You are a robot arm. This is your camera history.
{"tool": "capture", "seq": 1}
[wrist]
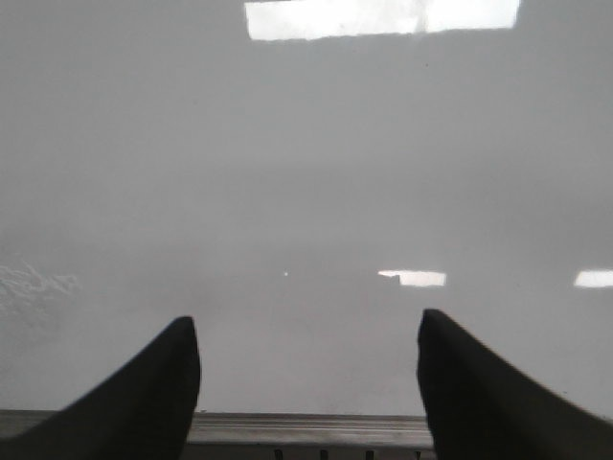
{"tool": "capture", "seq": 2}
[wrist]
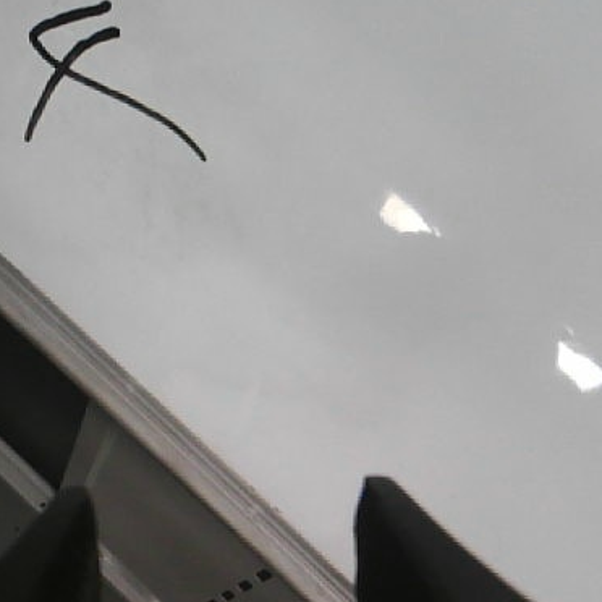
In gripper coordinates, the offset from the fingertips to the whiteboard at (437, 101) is 7.4 centimeters to the right, 4.7 centimeters up and 19.1 centimeters forward.
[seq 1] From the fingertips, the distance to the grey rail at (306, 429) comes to 21.0 centimeters.
